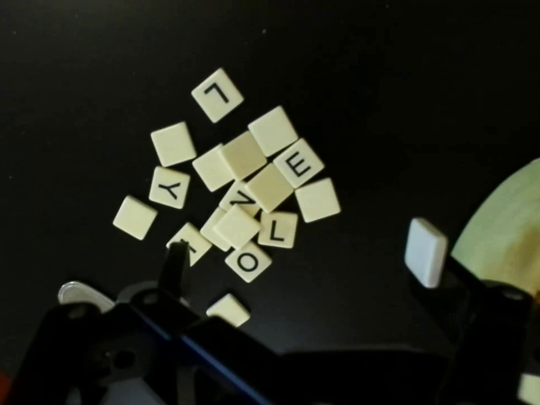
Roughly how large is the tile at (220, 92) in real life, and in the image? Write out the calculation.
Physical size ≈ 1.9 cm
Edges: (201, 107), (233, 83)
Size in pixels = √((233 − 201)² + (107 − 83)²) = 40 px
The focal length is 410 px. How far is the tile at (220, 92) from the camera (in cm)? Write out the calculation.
Depth = focal length × physical size ÷ size in pixels = 410 × 1.9 ÷ 40 = 19.5 cm
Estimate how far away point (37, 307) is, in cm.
25.2
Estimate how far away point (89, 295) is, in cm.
24.3
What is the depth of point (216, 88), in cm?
19.8
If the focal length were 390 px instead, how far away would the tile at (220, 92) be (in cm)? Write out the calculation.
Depth = focal length × physical size ÷ size in pixels = 390 × 1.9 ÷ 40 = 18.5 cm
